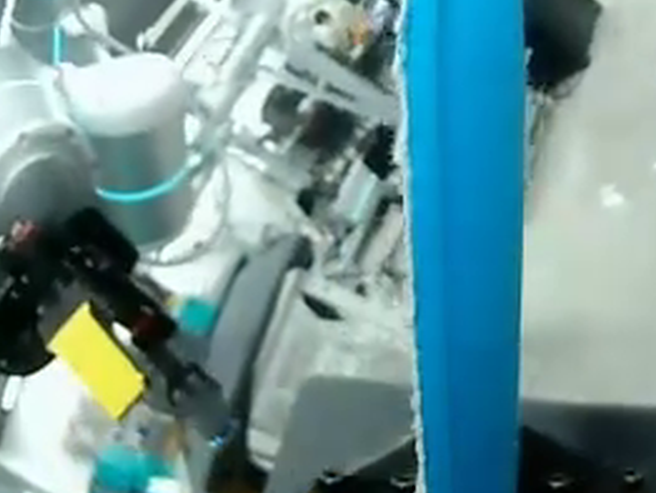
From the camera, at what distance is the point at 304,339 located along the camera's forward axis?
4.817 ft

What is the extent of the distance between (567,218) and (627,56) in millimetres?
701

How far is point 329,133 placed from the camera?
12.499 feet

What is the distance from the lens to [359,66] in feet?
7.222

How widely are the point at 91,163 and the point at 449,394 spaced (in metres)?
0.338

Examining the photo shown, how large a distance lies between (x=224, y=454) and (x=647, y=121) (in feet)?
5.005

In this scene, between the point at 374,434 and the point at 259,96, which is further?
the point at 259,96

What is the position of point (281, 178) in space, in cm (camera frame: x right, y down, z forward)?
(-37.0, -51.6, 410.2)

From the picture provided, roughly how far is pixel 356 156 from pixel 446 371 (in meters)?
3.529

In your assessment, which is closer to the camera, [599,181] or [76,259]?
[76,259]

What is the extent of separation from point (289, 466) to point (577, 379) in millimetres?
879

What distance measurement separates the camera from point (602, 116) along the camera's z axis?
1.609 meters

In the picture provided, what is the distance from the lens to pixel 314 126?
3.687 m

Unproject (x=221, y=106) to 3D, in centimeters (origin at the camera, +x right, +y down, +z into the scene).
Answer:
(-38.8, -47.6, 178.7)

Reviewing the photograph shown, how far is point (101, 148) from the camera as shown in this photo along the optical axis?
39.6 centimetres

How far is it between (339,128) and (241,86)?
2025 millimetres

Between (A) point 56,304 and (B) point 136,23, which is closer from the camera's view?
(A) point 56,304

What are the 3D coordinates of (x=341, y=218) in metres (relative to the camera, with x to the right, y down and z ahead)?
(0.090, -0.179, 3.491)

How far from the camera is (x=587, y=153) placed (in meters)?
1.600

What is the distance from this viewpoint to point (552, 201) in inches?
65.71

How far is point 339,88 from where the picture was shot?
2130mm

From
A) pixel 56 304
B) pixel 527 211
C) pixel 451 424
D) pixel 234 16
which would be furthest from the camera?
pixel 234 16

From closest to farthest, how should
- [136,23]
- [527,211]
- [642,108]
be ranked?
[642,108] < [527,211] < [136,23]
